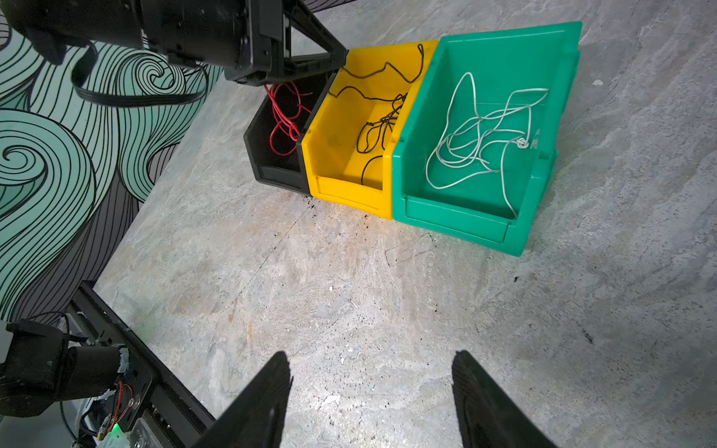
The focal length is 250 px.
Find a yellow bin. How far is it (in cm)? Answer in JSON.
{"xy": [342, 168], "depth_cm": 35.0}
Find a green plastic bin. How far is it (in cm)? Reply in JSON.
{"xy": [526, 58], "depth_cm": 23.3}
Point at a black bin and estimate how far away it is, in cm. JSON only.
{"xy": [280, 171], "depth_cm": 34.9}
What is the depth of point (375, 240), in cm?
29.8
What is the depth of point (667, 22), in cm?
25.3
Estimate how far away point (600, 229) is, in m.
0.213
